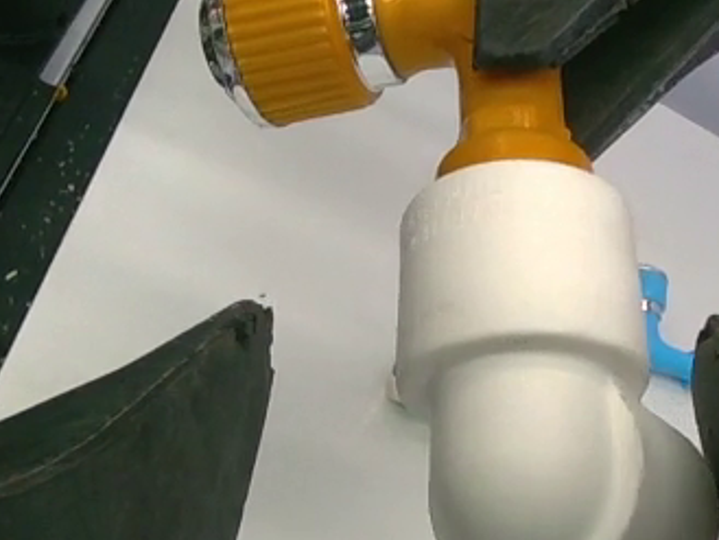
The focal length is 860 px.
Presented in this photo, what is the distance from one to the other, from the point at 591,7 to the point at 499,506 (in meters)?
0.082

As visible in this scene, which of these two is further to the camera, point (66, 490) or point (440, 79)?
point (440, 79)

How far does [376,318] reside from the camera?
0.500 metres

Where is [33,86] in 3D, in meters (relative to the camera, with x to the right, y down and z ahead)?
(-0.169, -0.097, 0.474)

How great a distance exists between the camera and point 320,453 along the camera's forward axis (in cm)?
44.6

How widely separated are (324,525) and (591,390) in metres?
0.344

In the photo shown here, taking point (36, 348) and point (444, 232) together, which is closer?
point (444, 232)

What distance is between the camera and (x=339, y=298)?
496mm

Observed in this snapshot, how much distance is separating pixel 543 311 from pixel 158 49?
46.7cm

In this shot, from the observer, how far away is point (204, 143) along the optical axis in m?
0.508

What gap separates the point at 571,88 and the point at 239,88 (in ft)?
0.210

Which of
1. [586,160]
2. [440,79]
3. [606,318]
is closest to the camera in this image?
[606,318]

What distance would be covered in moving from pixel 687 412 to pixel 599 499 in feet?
1.698

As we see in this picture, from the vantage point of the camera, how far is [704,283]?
651 mm

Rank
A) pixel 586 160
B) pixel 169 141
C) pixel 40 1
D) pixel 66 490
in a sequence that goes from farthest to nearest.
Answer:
pixel 169 141, pixel 40 1, pixel 586 160, pixel 66 490

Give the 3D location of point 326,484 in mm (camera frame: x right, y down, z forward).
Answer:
(-15, 106, 440)

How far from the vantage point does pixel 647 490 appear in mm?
107

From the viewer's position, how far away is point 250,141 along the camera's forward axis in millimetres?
524

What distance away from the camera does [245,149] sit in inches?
20.46

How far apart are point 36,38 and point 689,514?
45.4 centimetres

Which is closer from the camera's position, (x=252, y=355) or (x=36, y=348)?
(x=252, y=355)

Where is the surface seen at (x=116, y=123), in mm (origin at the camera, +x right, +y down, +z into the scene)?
(-133, -82, 497)

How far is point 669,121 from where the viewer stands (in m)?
0.744
